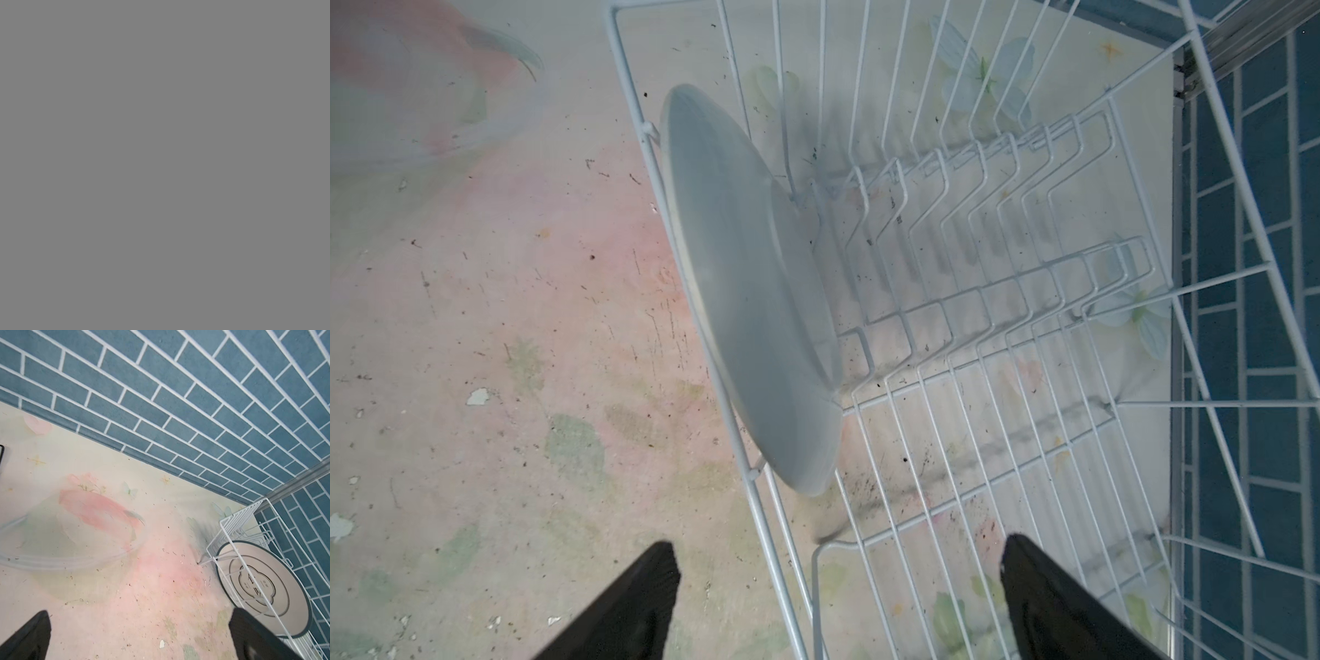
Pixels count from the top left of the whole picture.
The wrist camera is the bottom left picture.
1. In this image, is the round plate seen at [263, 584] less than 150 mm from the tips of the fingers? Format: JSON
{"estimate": false}
